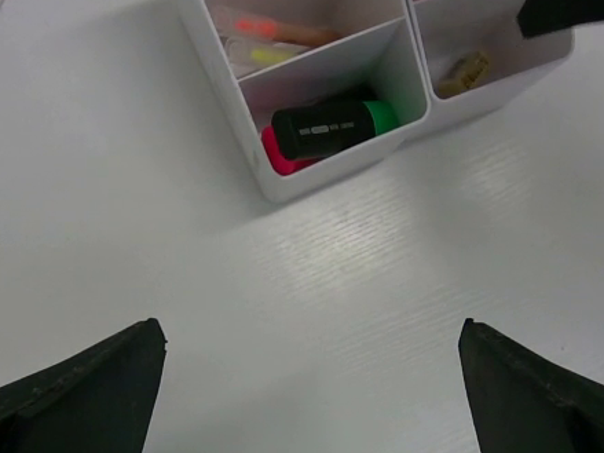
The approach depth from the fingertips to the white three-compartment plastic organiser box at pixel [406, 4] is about 19.0 cm.
